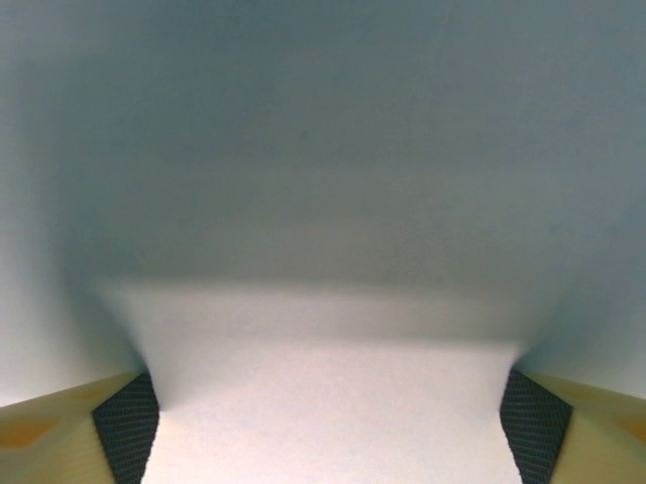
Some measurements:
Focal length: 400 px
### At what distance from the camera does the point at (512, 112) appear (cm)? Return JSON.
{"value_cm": 6}

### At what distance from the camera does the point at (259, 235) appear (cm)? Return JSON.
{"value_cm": 7}

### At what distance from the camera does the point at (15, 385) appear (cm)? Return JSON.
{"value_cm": 9}

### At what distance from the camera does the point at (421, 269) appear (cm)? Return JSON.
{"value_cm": 8}

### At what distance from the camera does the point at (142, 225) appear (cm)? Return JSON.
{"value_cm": 7}

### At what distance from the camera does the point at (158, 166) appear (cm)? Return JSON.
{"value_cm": 7}

